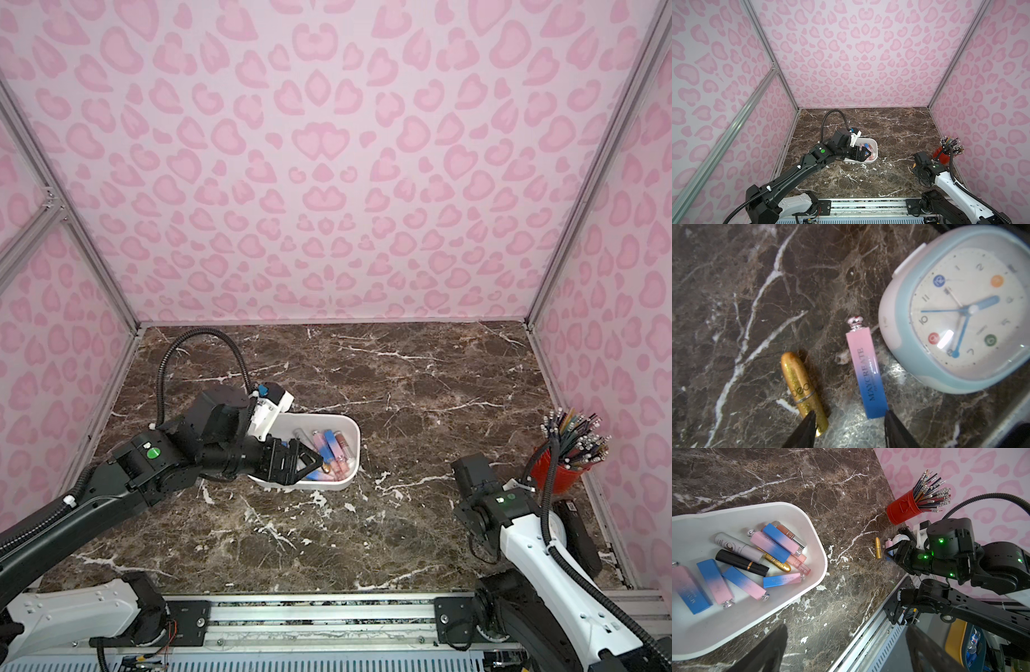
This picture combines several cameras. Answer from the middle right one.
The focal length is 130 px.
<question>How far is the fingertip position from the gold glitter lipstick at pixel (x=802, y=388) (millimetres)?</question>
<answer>45 millimeters</answer>
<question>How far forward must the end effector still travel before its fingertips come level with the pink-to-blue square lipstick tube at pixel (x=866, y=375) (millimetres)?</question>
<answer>15 millimeters</answer>
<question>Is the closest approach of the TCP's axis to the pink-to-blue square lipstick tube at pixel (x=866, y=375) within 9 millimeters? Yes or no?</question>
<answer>No</answer>
